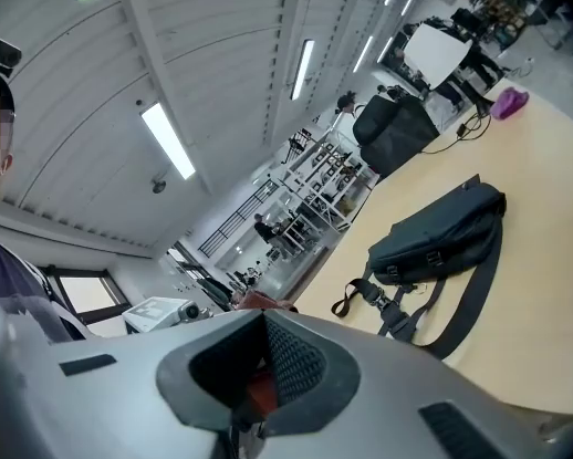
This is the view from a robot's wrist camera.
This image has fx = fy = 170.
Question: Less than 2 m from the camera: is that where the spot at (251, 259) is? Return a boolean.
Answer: false

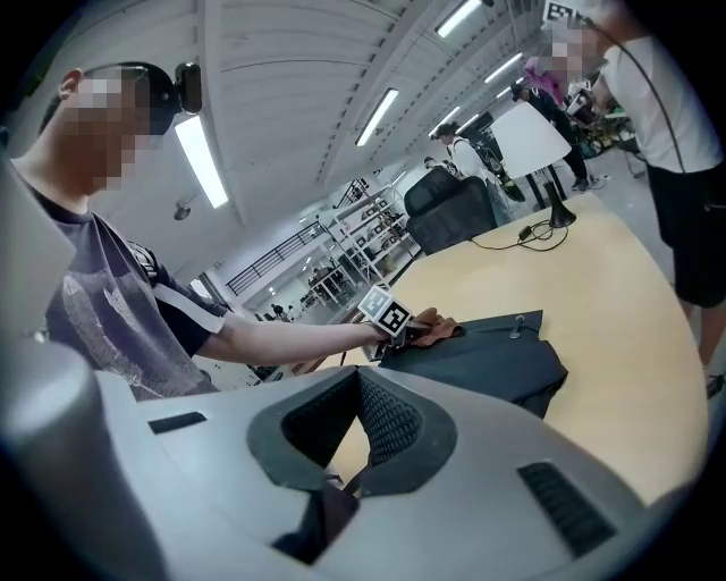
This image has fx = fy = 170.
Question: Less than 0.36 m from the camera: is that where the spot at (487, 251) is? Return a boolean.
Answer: false

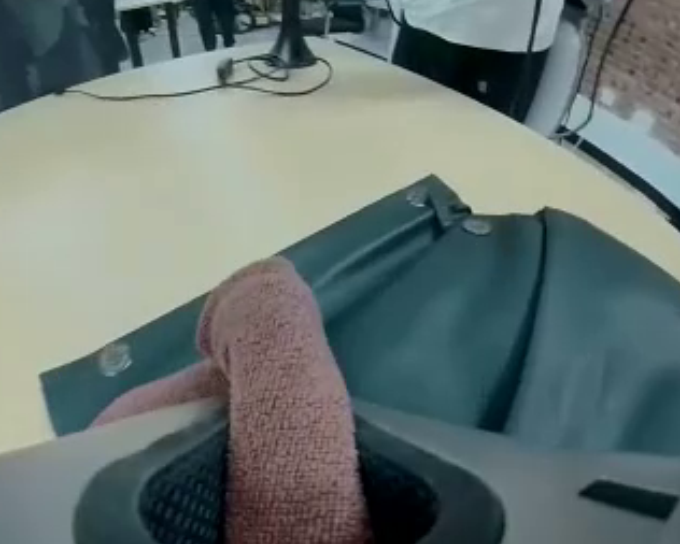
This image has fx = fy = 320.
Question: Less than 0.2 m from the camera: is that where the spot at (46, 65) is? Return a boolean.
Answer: false

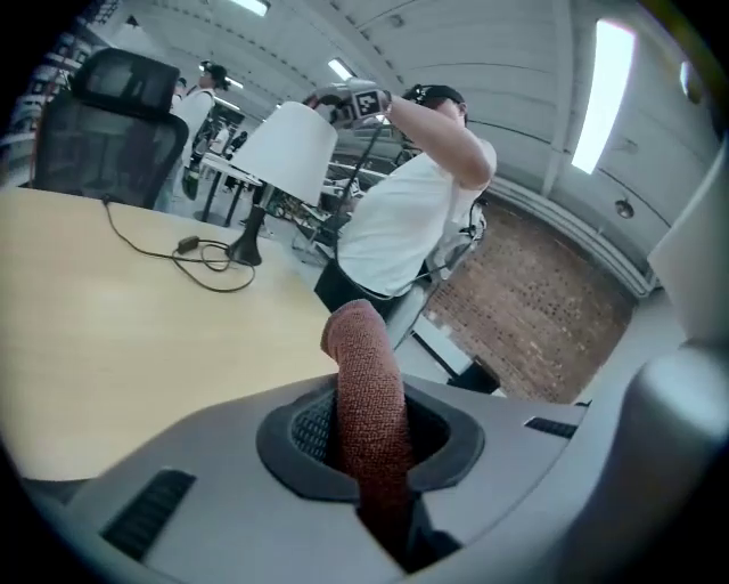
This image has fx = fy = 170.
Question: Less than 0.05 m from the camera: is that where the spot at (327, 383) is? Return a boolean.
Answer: false

